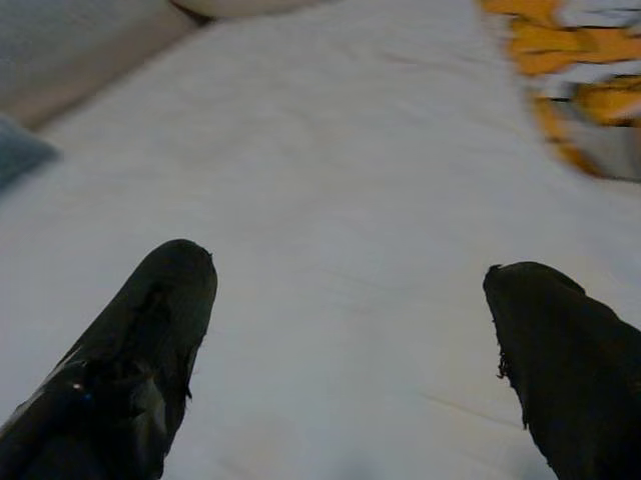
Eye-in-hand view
Which sits closer to the camera, the spot at pixel [565, 168] or the spot at pixel [98, 96], in this frame? Answer in a sentence. Checking the spot at pixel [565, 168] against the spot at pixel [98, 96], the one with less depth is the spot at pixel [565, 168].
Which sits closer to the camera, the spot at pixel [271, 284] or the spot at pixel [312, 442], in this frame? Answer in a sentence. Checking the spot at pixel [271, 284] against the spot at pixel [312, 442], the one with less depth is the spot at pixel [312, 442].
Which sits closer to the camera, the spot at pixel [191, 17] or the spot at pixel [295, 220], in this frame? Answer in a sentence. Checking the spot at pixel [191, 17] against the spot at pixel [295, 220], the one with less depth is the spot at pixel [295, 220].
